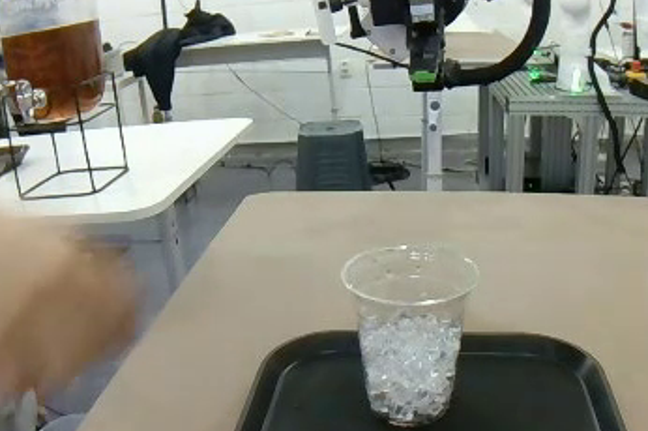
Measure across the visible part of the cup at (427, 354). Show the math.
Real size ~ 12.4 cm
Edge pixels: (404, 247), (441, 417)
Size in the image = sqrt((441 - 404)**2 + (417 - 247)**2) = 174 px
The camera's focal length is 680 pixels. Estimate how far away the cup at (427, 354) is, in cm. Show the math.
Depth = focal length * real size / size in the image = 680 * 12.4 / 174 = 48.5 cm
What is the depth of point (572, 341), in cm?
55.5
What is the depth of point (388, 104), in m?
3.741
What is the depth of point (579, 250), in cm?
72.3
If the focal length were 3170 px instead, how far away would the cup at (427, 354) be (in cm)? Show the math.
Depth = focal length * real size / size in the image = 3170 * 12.4 / 174 = 225.9 cm
